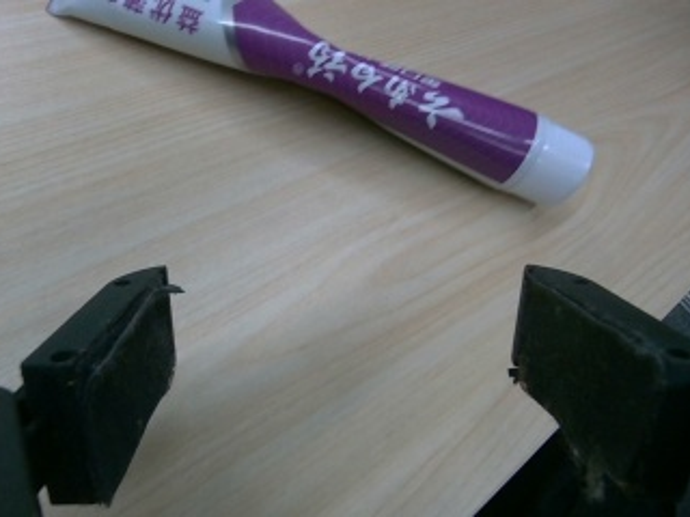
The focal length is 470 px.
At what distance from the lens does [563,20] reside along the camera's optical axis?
10.74 inches

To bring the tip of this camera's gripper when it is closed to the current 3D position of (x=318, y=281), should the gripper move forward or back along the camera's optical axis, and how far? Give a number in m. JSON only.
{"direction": "forward", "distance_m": 0.029}

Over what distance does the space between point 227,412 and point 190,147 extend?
86 mm

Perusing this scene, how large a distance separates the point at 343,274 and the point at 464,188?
0.067m

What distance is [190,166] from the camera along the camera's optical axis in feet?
0.484

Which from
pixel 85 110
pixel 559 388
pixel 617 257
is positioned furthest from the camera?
pixel 617 257

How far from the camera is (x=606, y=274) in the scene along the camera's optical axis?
185mm

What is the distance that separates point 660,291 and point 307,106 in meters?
0.154

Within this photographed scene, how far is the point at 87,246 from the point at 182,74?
77 millimetres

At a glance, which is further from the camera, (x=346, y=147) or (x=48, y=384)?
(x=346, y=147)

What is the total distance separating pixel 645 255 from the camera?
197 mm

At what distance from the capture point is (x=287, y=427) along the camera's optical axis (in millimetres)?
119

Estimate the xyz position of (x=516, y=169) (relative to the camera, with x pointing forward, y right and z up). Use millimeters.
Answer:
(168, 59, 31)

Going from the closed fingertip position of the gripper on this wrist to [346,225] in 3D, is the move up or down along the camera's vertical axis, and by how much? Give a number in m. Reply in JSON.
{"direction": "up", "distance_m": 0.019}

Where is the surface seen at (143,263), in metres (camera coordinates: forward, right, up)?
(0.127, -0.057, -0.002)

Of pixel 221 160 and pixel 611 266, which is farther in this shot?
pixel 611 266

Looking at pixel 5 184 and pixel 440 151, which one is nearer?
pixel 5 184

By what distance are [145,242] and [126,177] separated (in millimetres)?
23

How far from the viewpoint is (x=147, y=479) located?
4.07 inches

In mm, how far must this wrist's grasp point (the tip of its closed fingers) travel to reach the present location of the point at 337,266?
34

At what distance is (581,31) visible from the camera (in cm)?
27.4

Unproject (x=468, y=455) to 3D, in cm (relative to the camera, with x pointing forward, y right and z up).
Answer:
(13.2, 3.4, -5.5)

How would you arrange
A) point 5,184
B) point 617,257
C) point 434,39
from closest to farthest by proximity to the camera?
point 5,184, point 617,257, point 434,39

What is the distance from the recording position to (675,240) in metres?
0.208

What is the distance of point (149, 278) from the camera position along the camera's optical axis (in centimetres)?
8.5

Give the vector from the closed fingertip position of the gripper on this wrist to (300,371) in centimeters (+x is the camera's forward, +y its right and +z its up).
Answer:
(1.4, -1.3, -2.3)
